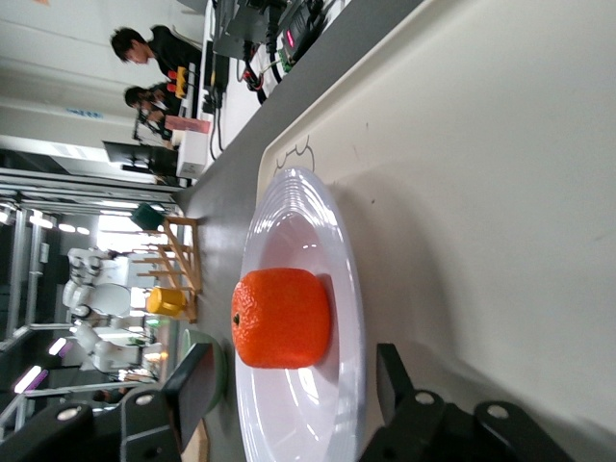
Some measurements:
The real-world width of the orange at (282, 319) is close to 6.2 cm.
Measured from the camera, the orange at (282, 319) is 22.1 cm away.
